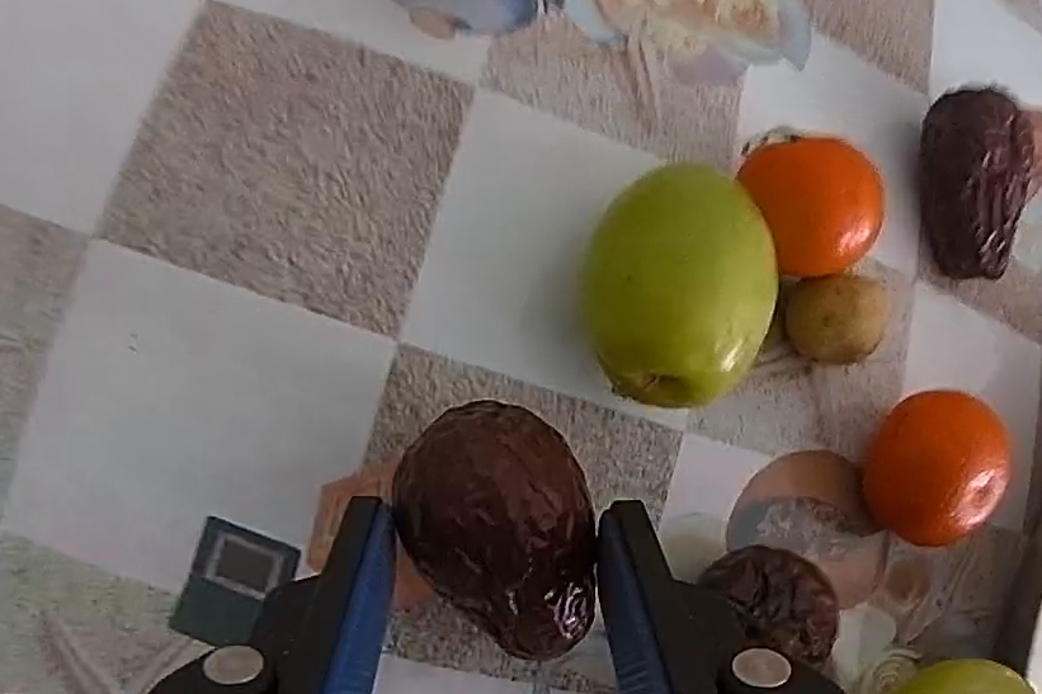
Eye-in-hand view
Q: the green fruit near (680,259) broader than 5.8 cm
A. Yes
B. No
A: B
Q: I want to know how far the brown fruit near (490,487) is from the green fruit near (680,259).
A. 2.7 cm
B. 5.5 cm
A: B
Q: Which is the more faraway one, the green fruit near (680,259) or the brown fruit near (490,487)?
A. the green fruit
B. the brown fruit
A: A
